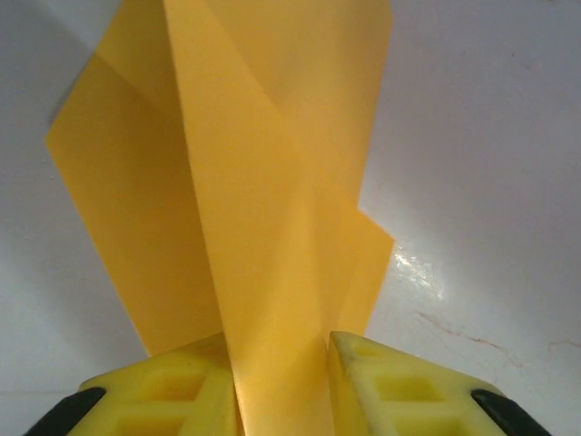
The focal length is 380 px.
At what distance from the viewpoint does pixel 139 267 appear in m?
0.105

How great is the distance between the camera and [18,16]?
0.378ft

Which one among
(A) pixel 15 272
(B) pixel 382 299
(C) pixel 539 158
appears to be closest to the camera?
(A) pixel 15 272

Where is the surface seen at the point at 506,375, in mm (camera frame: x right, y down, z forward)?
(75, 55, 132)

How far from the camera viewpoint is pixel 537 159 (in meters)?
0.163

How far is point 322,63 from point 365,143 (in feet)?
0.111

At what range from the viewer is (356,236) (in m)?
0.127

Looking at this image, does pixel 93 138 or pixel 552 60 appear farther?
pixel 552 60

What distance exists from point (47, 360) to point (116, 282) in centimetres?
2.5

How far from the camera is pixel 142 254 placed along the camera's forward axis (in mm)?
106

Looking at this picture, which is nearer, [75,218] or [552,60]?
[75,218]

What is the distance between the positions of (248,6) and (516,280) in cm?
14.4

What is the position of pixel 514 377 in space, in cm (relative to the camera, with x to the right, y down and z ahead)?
(7.9, 5.6, 13.3)

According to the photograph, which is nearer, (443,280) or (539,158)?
(443,280)

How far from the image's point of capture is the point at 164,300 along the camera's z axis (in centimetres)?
10.5

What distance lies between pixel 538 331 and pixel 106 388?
5.74 inches

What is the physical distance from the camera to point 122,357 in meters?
0.100

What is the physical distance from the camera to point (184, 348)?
80mm

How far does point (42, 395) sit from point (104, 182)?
0.187 feet

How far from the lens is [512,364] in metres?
0.134

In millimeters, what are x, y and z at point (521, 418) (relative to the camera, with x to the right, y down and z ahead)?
(35, 30, 58)

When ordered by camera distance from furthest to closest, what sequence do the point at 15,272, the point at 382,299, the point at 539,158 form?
the point at 539,158 > the point at 382,299 > the point at 15,272

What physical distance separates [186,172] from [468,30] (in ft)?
0.476
